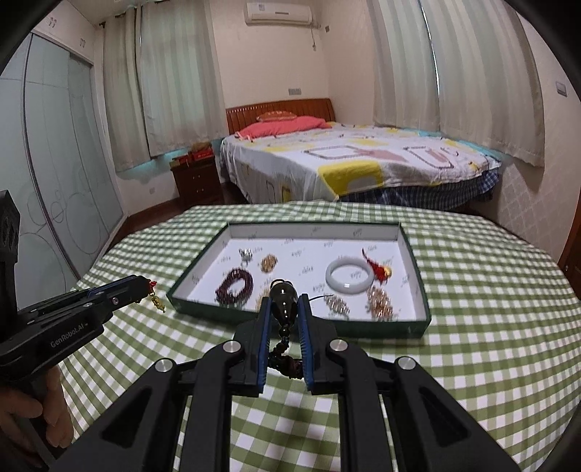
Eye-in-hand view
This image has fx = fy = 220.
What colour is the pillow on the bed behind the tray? Red
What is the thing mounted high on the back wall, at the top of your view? It's an air conditioner.
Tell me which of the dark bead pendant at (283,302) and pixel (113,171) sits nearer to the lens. The dark bead pendant at (283,302), by the look of it.
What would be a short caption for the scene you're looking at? Jewellery tray in a bedroom
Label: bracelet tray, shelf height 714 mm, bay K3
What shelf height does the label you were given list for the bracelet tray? 714 mm
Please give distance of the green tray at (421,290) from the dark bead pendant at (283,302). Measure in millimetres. ~197 millimeters
